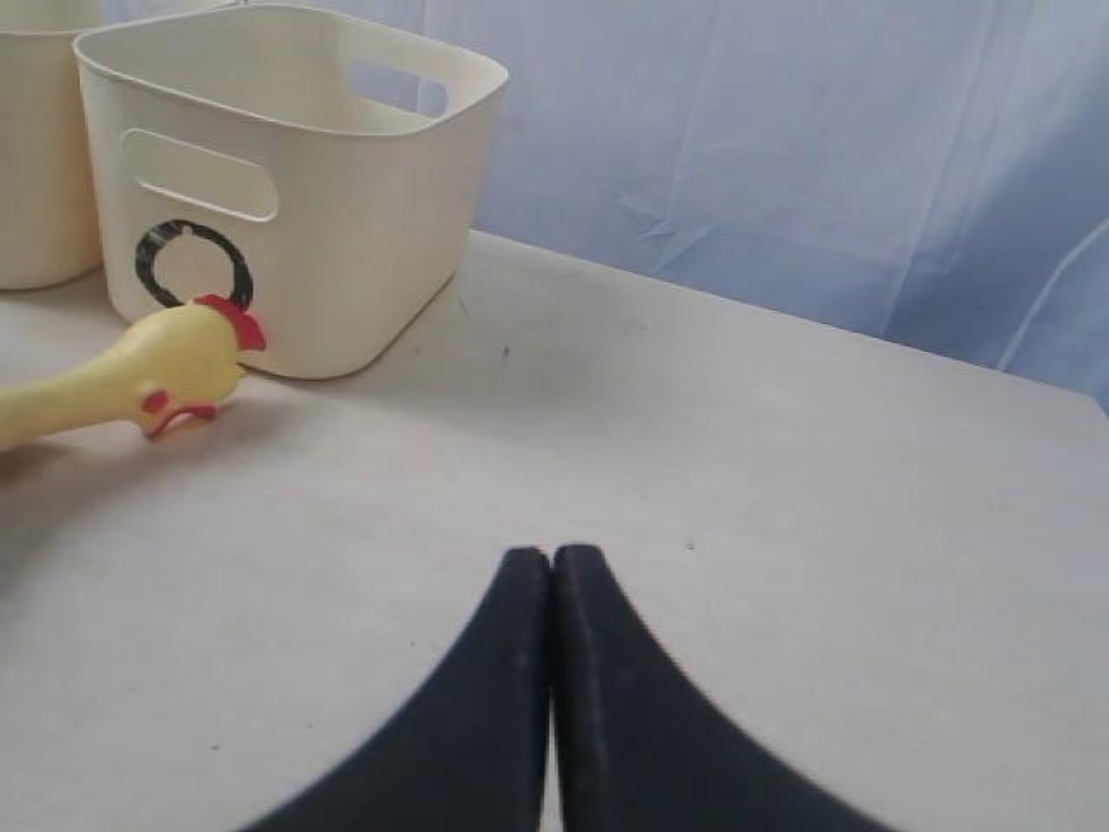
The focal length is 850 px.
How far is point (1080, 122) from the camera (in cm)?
65.9
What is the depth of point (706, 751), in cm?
6.9
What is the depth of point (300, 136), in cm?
38.2
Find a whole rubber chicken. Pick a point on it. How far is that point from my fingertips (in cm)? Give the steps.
Where the fingertips would meet: at (549, 607), depth: about 12.0 cm
Whole rubber chicken: at (170, 364), depth: about 37.9 cm
Ahead = object depth - fingertip depth = 37.9 - 12.0 = 25.9 cm
Right of the fingertips: about -16.8 cm
Down from the fingertips: about -3.9 cm
Total distance = sqrt(ahead^2 + right^2 + down^2) = sqrt(25.9^2 + (-16.8)^2 + (-3.9)^2) = 31.1 cm
